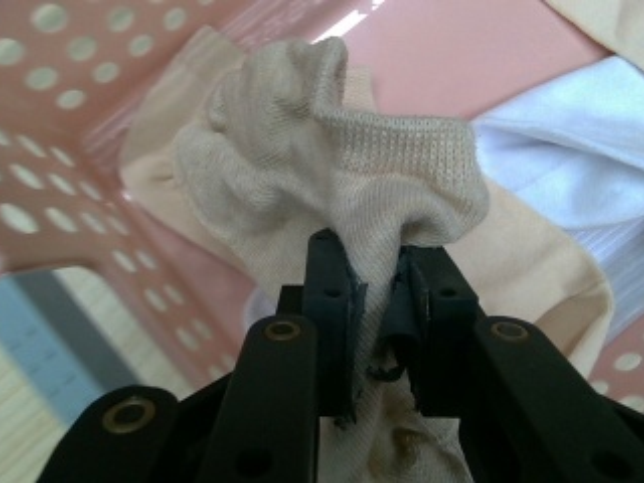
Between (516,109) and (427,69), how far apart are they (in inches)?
1.51

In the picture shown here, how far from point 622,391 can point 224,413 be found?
0.14m

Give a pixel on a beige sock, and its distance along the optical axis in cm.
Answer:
[329, 172], 9.7 cm

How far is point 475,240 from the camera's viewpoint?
14.7 centimetres

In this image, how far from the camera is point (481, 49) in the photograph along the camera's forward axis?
0.579 ft

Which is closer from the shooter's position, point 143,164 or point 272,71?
point 272,71

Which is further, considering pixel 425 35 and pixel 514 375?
pixel 425 35

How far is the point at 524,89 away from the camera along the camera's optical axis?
0.18m

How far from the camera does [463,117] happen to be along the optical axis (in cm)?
17.5

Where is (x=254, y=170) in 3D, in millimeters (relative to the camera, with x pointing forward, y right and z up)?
(109, -17, 18)

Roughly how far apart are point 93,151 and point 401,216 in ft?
0.43

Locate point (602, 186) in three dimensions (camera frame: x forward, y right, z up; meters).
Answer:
(0.149, 0.098, 0.019)

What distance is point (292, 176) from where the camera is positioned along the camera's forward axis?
0.10 m

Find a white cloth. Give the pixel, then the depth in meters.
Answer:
[630,159], 0.141 meters

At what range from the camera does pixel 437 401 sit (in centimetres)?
8.0

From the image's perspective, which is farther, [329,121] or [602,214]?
[602,214]

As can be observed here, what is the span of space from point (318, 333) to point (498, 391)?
3.1cm

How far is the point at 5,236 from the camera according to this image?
9.4 centimetres

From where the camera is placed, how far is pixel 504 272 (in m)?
0.14
